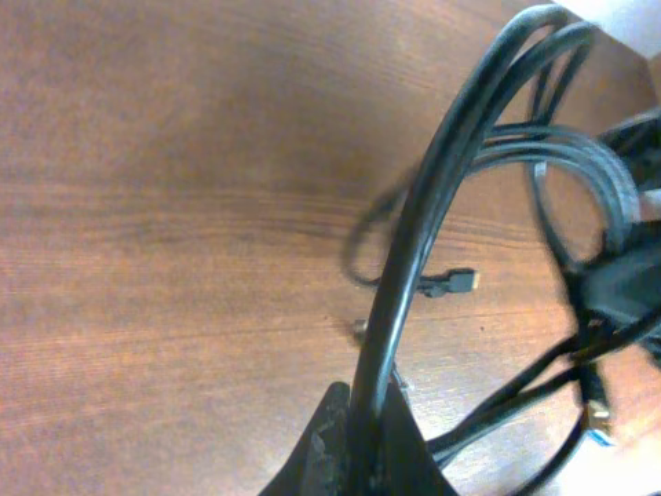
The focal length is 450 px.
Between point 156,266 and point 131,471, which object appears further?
point 156,266

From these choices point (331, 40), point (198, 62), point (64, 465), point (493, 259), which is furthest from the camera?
point (493, 259)

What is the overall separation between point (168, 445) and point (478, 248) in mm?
333

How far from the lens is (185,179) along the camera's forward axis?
316 millimetres

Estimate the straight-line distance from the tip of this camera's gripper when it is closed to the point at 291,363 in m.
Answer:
0.24

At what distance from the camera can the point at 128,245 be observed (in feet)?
0.94

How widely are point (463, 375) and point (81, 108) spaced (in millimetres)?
363

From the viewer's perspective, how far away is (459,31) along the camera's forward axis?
53.6 centimetres

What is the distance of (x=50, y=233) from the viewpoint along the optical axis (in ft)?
0.88

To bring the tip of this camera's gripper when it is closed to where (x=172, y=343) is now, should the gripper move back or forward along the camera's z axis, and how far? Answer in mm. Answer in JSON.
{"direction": "forward", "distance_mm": 192}

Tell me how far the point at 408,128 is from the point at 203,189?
22.3 centimetres

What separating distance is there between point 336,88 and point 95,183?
0.721 feet

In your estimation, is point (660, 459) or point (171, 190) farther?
point (660, 459)

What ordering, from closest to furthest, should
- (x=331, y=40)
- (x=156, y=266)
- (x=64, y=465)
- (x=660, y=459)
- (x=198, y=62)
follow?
(x=64, y=465), (x=156, y=266), (x=198, y=62), (x=331, y=40), (x=660, y=459)

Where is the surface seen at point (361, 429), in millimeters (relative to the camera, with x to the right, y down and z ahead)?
(5, 30, 73)

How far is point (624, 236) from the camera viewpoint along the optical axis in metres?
0.22

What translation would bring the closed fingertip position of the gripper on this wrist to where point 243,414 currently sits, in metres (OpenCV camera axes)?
(-0.064, 0.075, 0.203)

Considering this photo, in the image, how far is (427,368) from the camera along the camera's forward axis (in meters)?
0.39

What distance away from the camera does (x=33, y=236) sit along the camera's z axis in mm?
264

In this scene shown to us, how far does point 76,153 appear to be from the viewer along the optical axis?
0.29m

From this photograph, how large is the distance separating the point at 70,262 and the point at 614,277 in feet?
0.98

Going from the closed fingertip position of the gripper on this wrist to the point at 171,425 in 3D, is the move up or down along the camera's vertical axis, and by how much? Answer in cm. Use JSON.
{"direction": "down", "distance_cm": 7.2}

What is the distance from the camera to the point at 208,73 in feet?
1.13

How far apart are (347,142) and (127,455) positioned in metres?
0.28

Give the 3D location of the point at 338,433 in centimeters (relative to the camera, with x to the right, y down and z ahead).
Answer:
(0.1, 2.9, 7.1)

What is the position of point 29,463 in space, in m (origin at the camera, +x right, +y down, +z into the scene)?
(-0.152, 0.109, 0.239)

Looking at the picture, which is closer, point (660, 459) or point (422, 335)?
point (422, 335)
